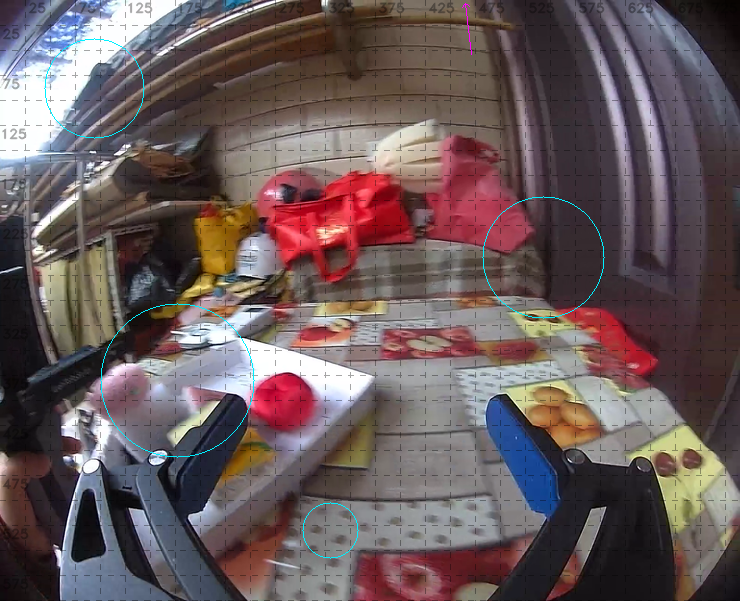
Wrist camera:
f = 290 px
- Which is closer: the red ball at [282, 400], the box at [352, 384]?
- The red ball.
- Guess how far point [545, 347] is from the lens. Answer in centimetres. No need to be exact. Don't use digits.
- Forty centimetres.
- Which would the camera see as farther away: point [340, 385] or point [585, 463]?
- Point [340, 385].
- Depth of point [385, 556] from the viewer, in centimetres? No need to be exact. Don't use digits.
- Fourteen centimetres.
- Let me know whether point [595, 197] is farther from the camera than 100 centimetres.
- No.
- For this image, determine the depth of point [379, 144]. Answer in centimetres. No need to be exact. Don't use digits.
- Seventy-seven centimetres.
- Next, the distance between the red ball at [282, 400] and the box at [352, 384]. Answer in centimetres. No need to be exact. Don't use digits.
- Eight centimetres.
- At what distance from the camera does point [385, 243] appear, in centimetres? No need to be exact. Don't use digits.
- Seventy-eight centimetres.
